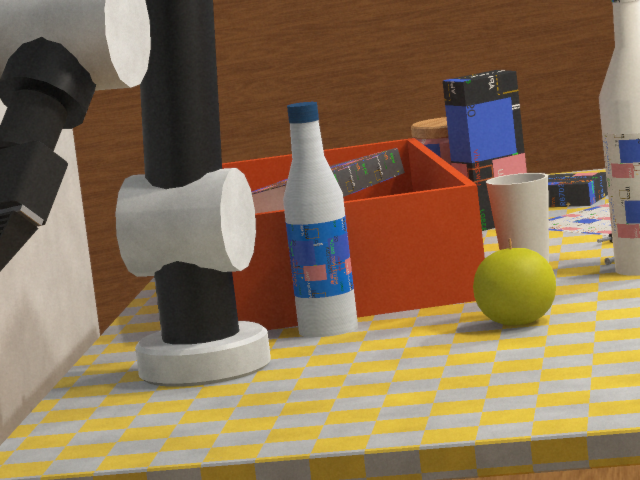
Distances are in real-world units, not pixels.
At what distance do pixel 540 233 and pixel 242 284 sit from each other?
321mm

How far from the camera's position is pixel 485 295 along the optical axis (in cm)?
250.3

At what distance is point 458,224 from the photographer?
8.694 ft

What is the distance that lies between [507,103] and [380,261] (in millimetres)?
482

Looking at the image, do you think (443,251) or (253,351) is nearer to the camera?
(253,351)

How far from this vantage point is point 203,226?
240.9 cm

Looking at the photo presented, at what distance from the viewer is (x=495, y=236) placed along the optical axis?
3.01 meters

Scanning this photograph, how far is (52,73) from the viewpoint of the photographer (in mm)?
2058

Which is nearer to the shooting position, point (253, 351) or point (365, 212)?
point (253, 351)

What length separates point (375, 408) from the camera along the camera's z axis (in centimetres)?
226.4

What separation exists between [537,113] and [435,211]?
10.128 ft

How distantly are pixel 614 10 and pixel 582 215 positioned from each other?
17.95 inches

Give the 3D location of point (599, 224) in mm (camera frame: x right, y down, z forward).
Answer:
(326, -18, 3010)

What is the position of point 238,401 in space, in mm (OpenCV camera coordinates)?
(-74, 147, 2349)

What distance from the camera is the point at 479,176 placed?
9.998ft

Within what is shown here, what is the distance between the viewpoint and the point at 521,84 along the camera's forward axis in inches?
223.43

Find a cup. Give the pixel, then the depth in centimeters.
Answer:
(521, 211), 268.7 centimeters

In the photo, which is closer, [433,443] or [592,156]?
[433,443]
